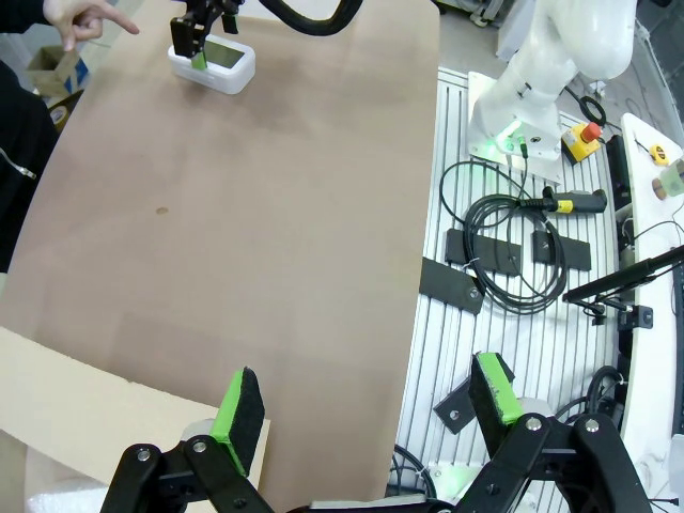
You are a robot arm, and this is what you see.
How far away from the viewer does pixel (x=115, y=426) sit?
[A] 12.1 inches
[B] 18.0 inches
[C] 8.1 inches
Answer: [A] 12.1 inches
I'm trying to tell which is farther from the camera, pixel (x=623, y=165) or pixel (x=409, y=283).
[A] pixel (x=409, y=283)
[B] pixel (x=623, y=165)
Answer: [B] pixel (x=623, y=165)
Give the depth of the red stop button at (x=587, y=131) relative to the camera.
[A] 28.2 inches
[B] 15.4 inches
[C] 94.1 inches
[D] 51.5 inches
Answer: [A] 28.2 inches
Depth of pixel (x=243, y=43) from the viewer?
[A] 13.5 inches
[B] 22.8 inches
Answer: [B] 22.8 inches
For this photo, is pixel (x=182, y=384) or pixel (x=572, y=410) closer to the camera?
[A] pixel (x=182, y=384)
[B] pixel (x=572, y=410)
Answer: [A] pixel (x=182, y=384)
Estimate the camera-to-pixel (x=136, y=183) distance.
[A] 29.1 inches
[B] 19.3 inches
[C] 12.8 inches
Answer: [B] 19.3 inches
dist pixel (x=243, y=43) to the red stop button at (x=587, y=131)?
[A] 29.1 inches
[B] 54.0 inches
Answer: [A] 29.1 inches
